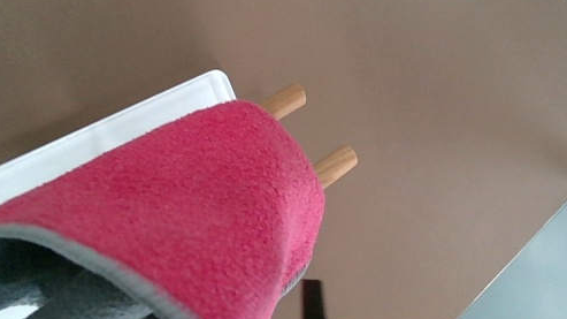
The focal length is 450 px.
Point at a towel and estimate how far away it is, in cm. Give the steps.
Position in the image: (188, 226)
Endpoints: (29, 191), (278, 299)
Span in the image = √((278 - 29)² + (299 - 191)²) = 271 px
Physical span ≈ 7.5 cm
Distance = focal length × physical span / span in the image = 450 × 7.5 / 271 = 12.5 cm
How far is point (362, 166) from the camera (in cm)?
42.9
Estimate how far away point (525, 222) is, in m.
0.613
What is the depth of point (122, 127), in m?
0.294
